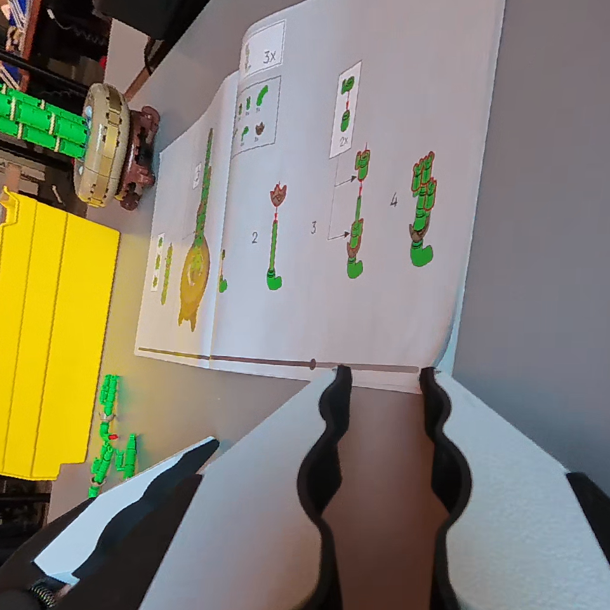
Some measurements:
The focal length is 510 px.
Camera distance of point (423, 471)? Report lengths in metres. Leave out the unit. 0.150
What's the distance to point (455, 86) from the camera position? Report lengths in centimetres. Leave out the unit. 17.9
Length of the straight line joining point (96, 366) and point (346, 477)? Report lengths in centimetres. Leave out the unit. 49.5
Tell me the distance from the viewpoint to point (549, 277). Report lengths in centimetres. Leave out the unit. 12.8
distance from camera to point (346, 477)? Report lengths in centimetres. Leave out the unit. 18.3
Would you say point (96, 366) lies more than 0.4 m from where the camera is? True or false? True
